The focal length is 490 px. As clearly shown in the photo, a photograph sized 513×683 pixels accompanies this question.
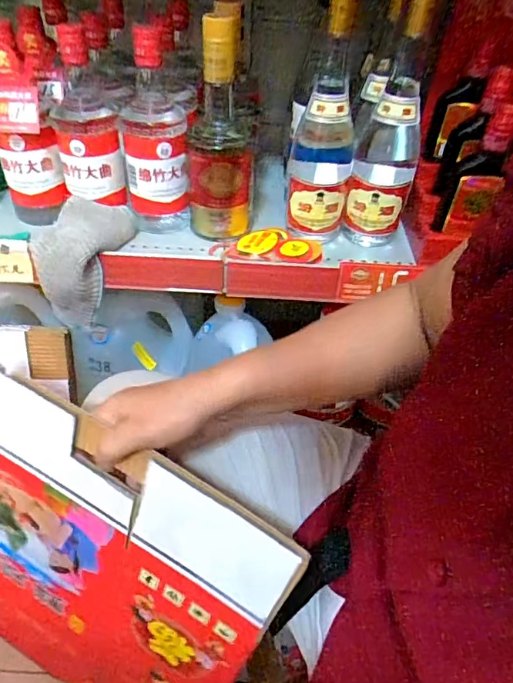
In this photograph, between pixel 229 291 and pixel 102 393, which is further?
pixel 229 291

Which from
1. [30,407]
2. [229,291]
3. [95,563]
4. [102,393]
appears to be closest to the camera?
[30,407]

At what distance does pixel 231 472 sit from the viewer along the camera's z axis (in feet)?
1.55

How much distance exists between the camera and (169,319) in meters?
0.73

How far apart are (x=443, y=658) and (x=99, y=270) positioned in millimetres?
497

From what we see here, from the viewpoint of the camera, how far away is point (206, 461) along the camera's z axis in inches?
18.67

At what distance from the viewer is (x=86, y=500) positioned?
426 millimetres

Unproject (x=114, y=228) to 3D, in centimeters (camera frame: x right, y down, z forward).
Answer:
(-18.0, -14.2, 61.3)

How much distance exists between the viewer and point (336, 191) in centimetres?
58.7

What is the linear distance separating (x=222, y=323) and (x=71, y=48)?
14.06 inches

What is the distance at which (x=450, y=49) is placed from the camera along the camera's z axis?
0.54 meters

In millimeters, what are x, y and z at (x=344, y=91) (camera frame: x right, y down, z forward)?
(93, -264, 529)

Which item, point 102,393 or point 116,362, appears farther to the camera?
point 116,362

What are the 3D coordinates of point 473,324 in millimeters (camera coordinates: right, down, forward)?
(157, -12, 361)

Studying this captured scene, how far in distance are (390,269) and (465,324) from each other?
0.730ft

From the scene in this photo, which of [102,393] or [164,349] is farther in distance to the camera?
[164,349]

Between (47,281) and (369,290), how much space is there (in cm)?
37.6

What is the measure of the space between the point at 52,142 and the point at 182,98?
0.550 feet

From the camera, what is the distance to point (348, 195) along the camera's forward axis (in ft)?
1.97

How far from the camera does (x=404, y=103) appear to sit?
1.762 ft

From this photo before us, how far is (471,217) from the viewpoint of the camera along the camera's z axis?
1.822 feet

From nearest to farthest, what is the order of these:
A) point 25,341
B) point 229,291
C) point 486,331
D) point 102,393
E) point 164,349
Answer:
point 486,331 → point 102,393 → point 229,291 → point 25,341 → point 164,349

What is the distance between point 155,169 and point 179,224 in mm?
86
